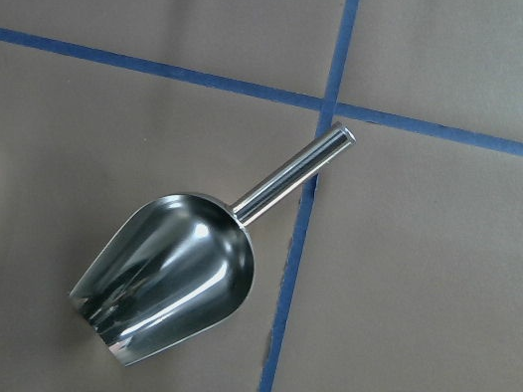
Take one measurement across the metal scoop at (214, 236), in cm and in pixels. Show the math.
Actual size ~ 23.6 cm
Endpoints: (97, 333), (346, 129)
Size in pixels = sqrt((346 - 97)**2 + (333 - 129)**2) = 322 px
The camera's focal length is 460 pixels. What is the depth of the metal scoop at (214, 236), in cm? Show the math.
Depth = focal length * actual size / size in pixels = 460 * 23.6 / 322 = 33.7 cm
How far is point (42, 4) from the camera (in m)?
0.366
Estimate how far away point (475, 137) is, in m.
0.356
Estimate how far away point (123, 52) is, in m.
0.364
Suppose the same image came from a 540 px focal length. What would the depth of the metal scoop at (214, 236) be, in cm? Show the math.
Depth = focal length * actual size / size in pixels = 540 * 23.6 / 322 = 39.6 cm
